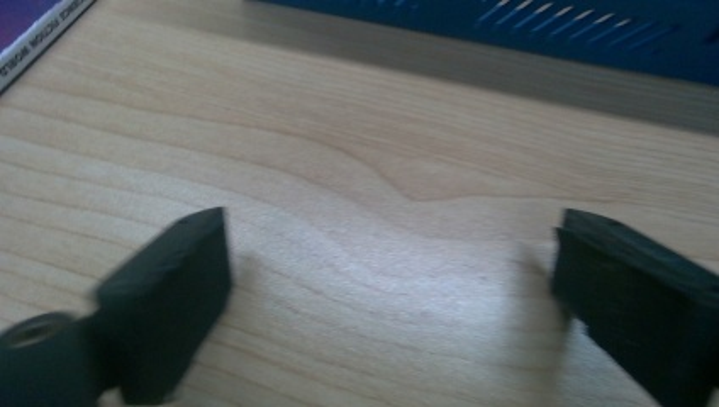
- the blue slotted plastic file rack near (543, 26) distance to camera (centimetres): 12.7
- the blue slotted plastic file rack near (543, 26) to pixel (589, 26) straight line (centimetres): 1.4
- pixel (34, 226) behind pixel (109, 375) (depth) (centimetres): 5.0
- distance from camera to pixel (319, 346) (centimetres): 9.2
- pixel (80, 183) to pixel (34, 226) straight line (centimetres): 1.6
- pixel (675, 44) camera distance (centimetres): 12.0
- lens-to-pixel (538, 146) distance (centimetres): 11.8
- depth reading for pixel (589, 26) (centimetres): 12.3
